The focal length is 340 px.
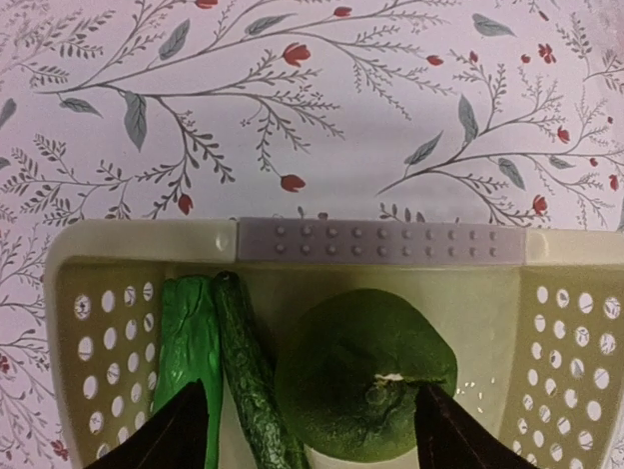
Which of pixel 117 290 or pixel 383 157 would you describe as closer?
pixel 117 290

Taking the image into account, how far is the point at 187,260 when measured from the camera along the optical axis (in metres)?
0.085

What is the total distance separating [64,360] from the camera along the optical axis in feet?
0.281

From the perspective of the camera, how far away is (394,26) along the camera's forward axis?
0.173m

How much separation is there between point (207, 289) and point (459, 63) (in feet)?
0.611

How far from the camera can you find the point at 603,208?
0.169 m

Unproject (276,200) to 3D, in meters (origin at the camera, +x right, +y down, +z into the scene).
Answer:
(-0.018, -0.017, 0.169)

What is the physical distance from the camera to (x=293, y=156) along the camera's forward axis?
170 mm

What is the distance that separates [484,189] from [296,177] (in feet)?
0.337

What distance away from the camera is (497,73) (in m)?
0.172

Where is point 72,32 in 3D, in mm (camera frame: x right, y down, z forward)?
(-173, -145, 173)

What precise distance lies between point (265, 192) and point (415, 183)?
3.05 inches

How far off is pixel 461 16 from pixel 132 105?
0.212 m

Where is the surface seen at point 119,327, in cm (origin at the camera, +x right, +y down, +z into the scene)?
(-7.7, 3.7, 11.8)

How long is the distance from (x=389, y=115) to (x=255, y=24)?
0.315 ft

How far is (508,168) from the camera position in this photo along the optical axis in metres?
0.170

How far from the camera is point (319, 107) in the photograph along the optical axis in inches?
6.72

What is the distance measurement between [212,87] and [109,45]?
89mm

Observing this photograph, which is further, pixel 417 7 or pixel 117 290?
pixel 417 7

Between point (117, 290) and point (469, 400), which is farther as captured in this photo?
point (469, 400)

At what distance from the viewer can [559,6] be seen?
6.86 inches
